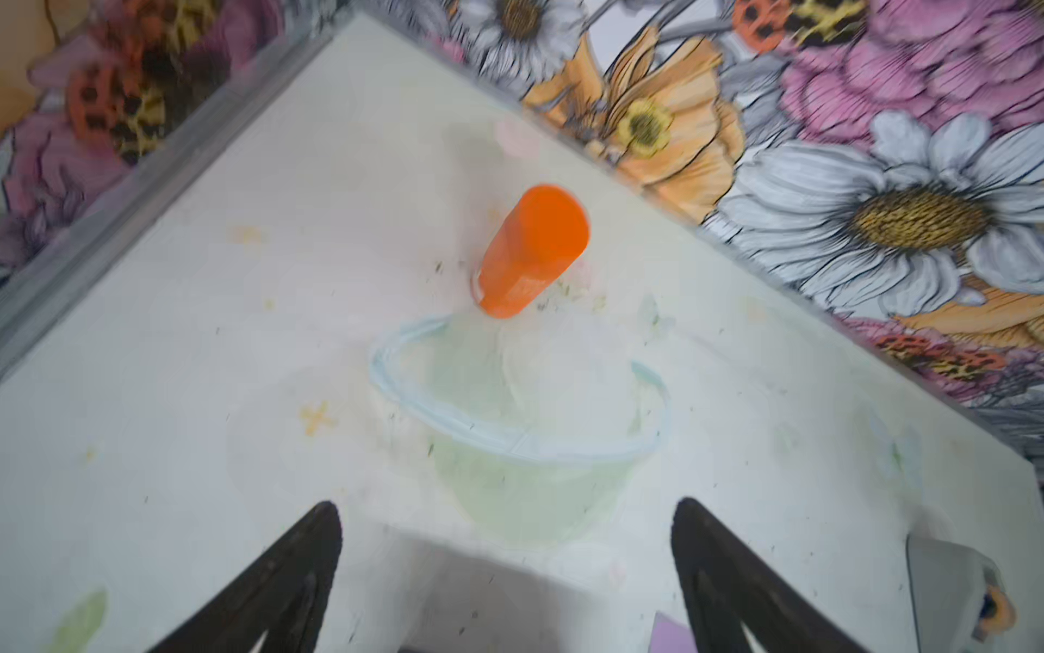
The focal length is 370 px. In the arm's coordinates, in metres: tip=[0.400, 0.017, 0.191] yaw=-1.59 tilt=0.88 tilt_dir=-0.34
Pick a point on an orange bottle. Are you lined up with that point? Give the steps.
Orange bottle: pixel (530, 249)
Where the gripper would land if lowered vertically: (412, 486)
Error right in the picture ≈ 0.048 m
Error up in the picture ≈ 0.128 m
Picture right, in the arm's axes = (cos(yaw), sin(yaw)) = (cos(-1.59), sin(-1.59)) = (-0.019, -1.000)
Picture up, in the arm's axes = (-sin(yaw), cos(yaw)) = (1.000, -0.019)
Move = error right × picture right + error up × picture up = 0.048 × (-0.019, -1.000) + 0.128 × (1.000, -0.019) = (0.127, -0.050) m
New position = tip + move = (0.400, 0.017) + (0.127, -0.050) = (0.527, -0.033) m
Distance to move = √(0.127² + (-0.050)²) = 0.136 m
Lined up (within 0.02 m)? 0.136 ≥ 0.02, so no
